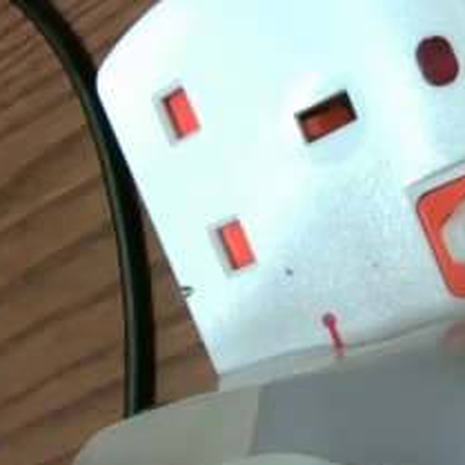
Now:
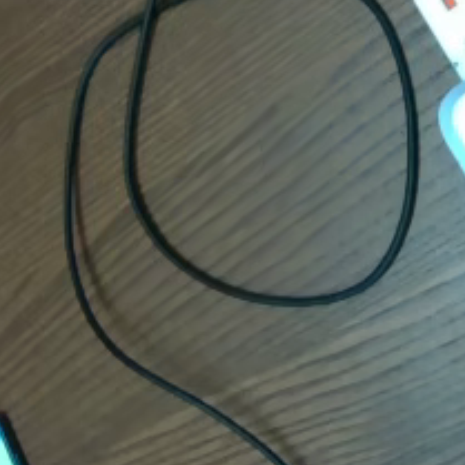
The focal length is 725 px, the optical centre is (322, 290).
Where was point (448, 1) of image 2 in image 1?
[178, 111]
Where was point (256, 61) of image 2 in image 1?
out of view
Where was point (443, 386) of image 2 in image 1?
out of view
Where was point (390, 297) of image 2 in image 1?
out of view
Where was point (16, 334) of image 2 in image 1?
out of view
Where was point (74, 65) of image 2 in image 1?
out of view
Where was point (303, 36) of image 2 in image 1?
out of view
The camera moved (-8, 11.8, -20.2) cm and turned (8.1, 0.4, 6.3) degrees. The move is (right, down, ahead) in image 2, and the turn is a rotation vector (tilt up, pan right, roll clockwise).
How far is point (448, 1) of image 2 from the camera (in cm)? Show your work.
Match in image 1: (178, 111)
Lens distortion: small
Corrected for the turn = (178, 111) rotated by (-8.1, -0.4, -6.3) degrees = (163, 233)
Disparity in x = 163 - 448 = -285 px
Pixels from centre = 163 - 322 = -159 px
Depth = (focal length * move right - pixels from centre * move ahead) / disparity = (725 * (-8) - (-159) * (-20.2)) / (-285) = (-5800 - 3211.8) / (-285) = -9011.8 / (-285) = 31.6 cm
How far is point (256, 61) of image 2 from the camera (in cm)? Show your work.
Match in image 1: out of view, so can't triangulate
Depth by eye ~ 37.9 cm
